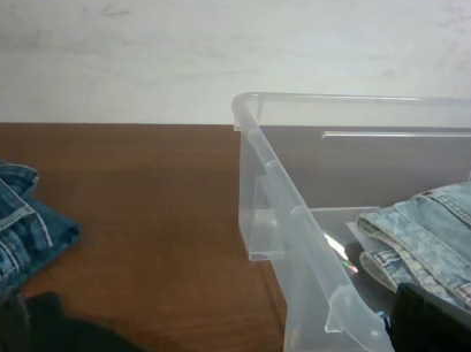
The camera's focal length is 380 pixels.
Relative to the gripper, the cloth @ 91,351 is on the left.
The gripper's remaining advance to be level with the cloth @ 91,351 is 4 inches.
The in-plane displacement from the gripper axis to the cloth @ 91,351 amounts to 3 inches to the left and 6 inches down.
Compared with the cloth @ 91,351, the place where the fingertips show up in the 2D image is higher.
